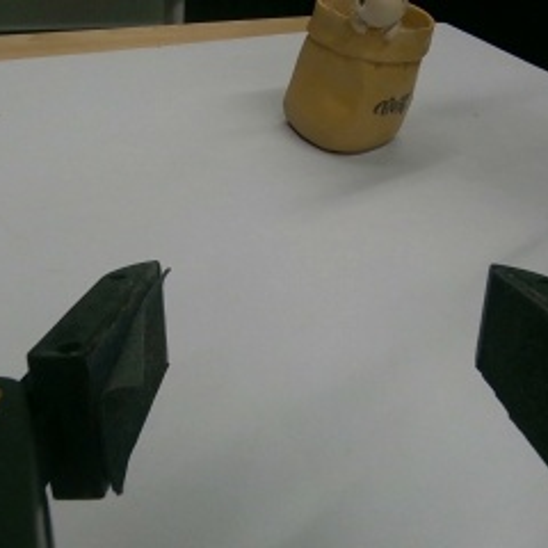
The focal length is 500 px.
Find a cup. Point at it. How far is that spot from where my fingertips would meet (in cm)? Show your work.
Where the fingertips would meet: pixel (316, 307), depth ≈ 11.4 cm
Cup: pixel (355, 87), depth ≈ 29.1 cm
Forward = object depth - fingertip depth = 29.1 - 11.4 = 17.7 cm
Right of the fingertips ≈ 3.8 cm
Down from the fingertips ≈ -11.7 cm
Total distance = √(forward² + right² + down²) = √(17.7² + 3.8² + (-11.7)²) = 21.6 cm
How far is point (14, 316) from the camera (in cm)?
18.8
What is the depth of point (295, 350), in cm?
19.9
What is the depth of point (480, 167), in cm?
34.3
